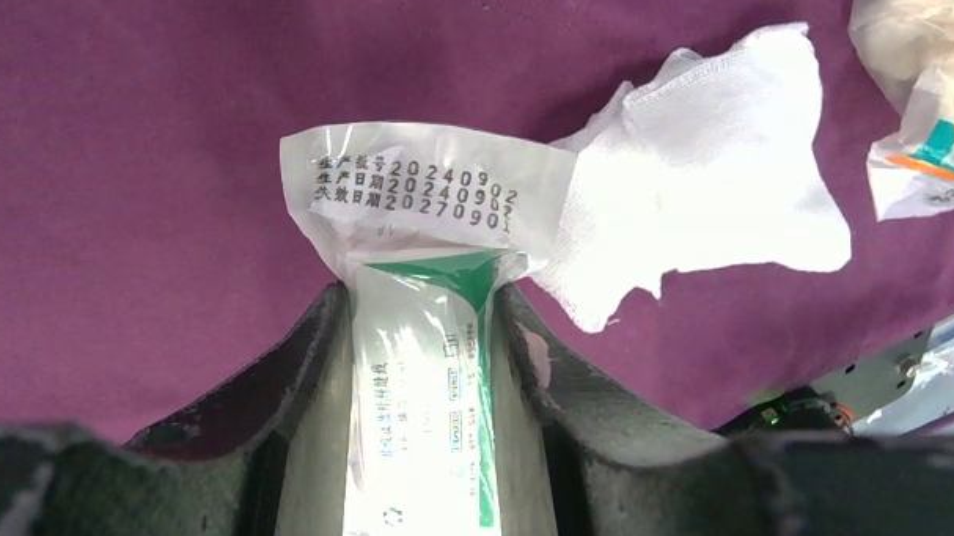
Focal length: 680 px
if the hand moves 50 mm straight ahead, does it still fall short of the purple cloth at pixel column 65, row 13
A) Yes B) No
B)
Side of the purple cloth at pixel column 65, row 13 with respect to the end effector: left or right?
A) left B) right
A)
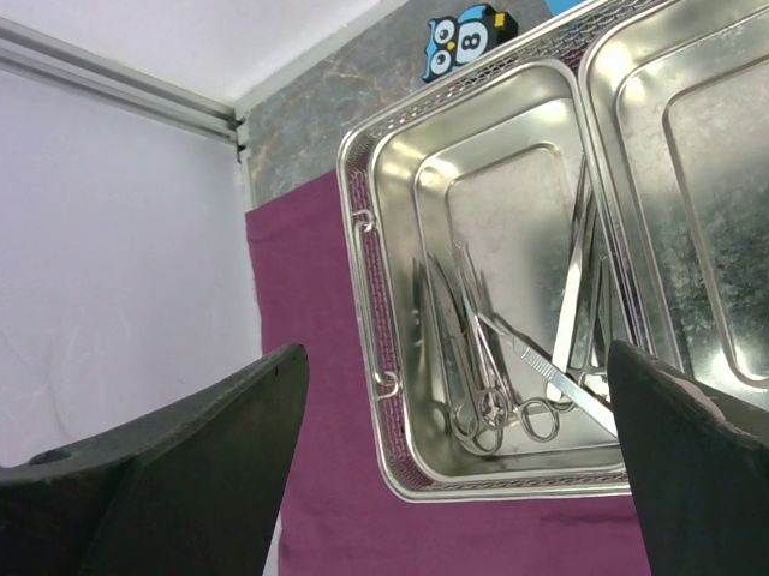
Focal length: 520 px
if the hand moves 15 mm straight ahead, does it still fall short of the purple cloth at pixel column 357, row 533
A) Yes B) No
A)
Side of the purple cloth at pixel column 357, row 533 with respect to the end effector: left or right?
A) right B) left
B)
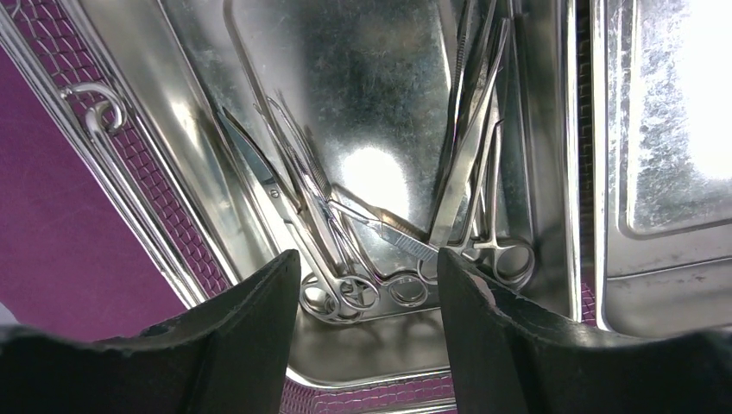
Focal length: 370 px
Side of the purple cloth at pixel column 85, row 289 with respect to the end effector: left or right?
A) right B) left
B)
